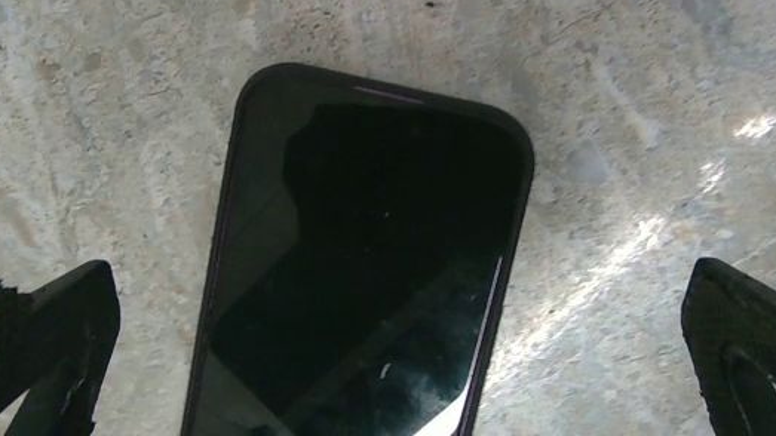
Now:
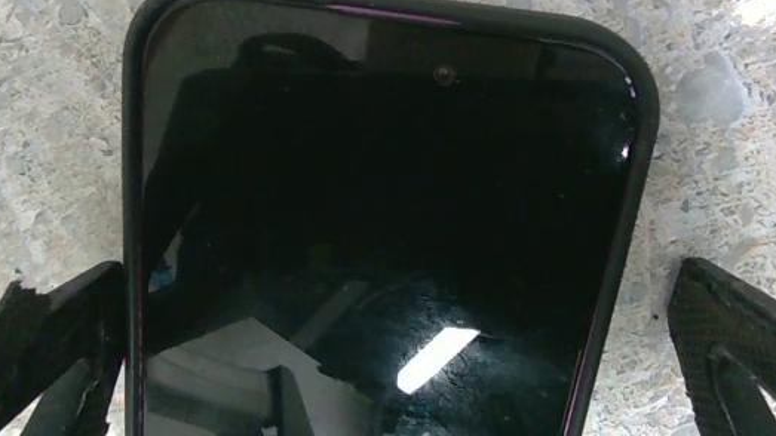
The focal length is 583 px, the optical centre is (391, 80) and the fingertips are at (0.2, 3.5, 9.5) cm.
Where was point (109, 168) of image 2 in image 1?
[216, 174]
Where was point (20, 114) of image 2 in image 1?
[168, 134]
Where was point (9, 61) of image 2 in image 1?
[170, 101]
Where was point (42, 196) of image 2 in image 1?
[171, 187]
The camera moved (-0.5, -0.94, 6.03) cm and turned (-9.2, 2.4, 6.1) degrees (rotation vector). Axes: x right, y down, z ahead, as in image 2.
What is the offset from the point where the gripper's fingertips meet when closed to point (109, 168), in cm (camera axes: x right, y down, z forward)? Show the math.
In image 1: (216, 174)
Lens distortion: small
With the camera's turn undone = (216, 174) rotated by (9.2, -2.4, -6.1) degrees = (198, 100)
Shift in x = 198 - 109 = 89 px
Pixels from centre = 198 - 391 = -193 px
Depth = (focal length × move right - pixels from centre × move ahead) / shift = (583 × (-0.5) - (-193) × 6.03) / 89 = (-291.5 - (-1163.79)) / 89 = 872.29 / 89 = 9.8 cm
Right of the camera = (x - centre x) × depth / focal length = (109 - 391) × 9.8 / 583 = -4.7 cm
Down from the camera = (y - centre y) × depth / focal length = (168 - 80) × 9.8 / 583 = 1.5 cm
From the fingertips = (right, down, depth) - fingertips = (-4.7, 1.5, 9.8) - (0.2, 3.5, 9.5) = (-4.9, -2.0, 0.3) cm
Is that point where the fingertips would close? maybe
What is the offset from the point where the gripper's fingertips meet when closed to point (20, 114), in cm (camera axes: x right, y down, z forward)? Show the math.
In image 1: (168, 134)
Lens distortion: small
With the camera's turn undone = (168, 134) rotated by (9.2, -2.4, -6.1) degrees = (143, 65)
Shift in x = 143 - 20 = 123 px
Pixels from centre = 143 - 391 = -248 px
Depth = (focal length × move right - pixels from centre × move ahead) / shift = (583 × (-0.5) - (-248) × 6.03) / 123 = (-291.5 - (-1495.44)) / 123 = 1203.94 / 123 = 9.8 cm
Right of the camera = (x - centre x) × depth / focal length = (20 - 391) × 9.8 / 583 = -6.2 cm
Down from the camera = (y - centre y) × depth / focal length = (114 - 80) × 9.8 / 583 = 0.6 cm
From the fingertips = (right, down, depth) - fingertips = (-6.2, 0.6, 9.8) - (0.2, 3.5, 9.5) = (-6.4, -2.9, 0.3) cm
Is that point where the fingertips would close? no
